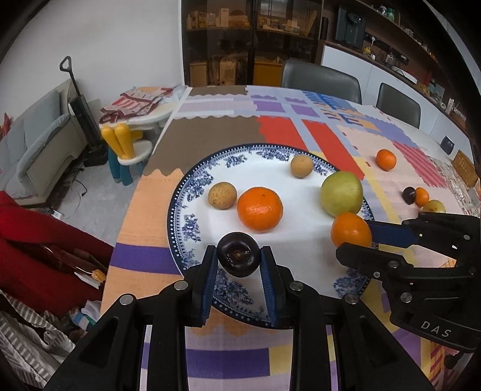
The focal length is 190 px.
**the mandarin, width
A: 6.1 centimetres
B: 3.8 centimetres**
B

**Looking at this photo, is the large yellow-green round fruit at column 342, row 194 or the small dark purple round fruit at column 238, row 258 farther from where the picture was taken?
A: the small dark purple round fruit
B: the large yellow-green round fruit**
B

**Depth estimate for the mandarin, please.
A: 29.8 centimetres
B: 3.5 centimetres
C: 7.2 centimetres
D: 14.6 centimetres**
D

